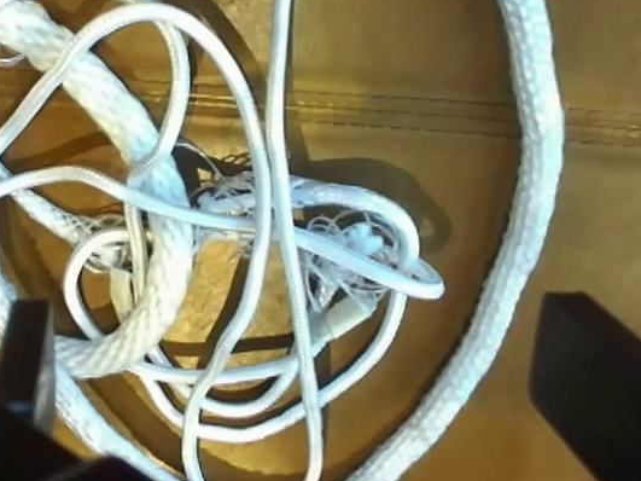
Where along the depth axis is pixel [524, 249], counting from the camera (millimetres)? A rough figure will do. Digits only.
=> 358
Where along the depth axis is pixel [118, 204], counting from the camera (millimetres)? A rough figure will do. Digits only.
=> 356
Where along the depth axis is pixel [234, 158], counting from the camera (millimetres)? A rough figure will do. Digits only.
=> 347
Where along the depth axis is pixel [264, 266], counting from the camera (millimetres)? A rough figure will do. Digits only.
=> 362
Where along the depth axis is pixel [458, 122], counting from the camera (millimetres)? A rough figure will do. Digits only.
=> 342
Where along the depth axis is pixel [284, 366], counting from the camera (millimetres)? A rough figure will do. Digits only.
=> 385
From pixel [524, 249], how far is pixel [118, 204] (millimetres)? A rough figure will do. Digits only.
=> 158
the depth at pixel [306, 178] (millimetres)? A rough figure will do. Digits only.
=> 352
